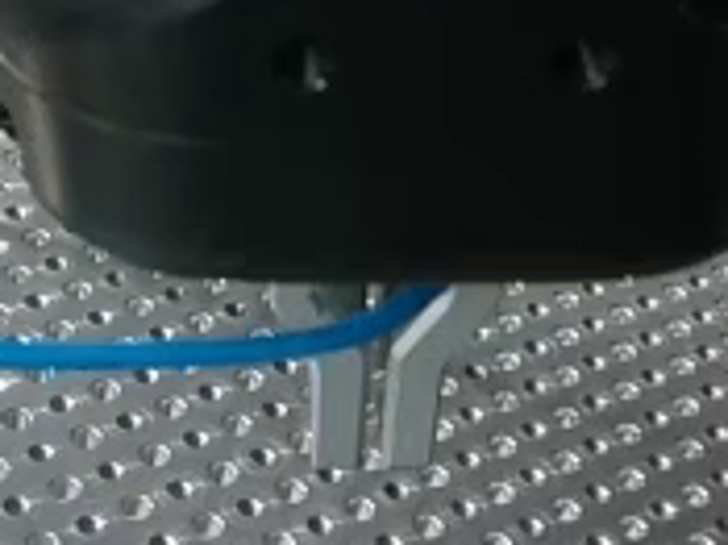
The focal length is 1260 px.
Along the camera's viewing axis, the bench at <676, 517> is 0.38 metres out.
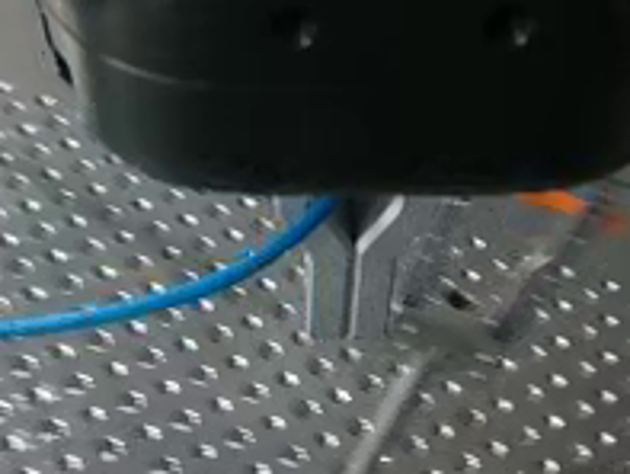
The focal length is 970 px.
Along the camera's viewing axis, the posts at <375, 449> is 0.28 metres out.
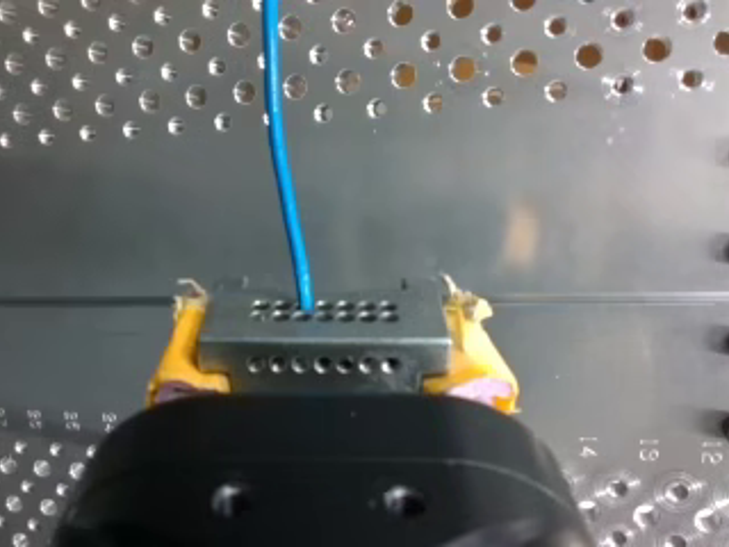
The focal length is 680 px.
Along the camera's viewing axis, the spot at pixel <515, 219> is 0.24 metres out.
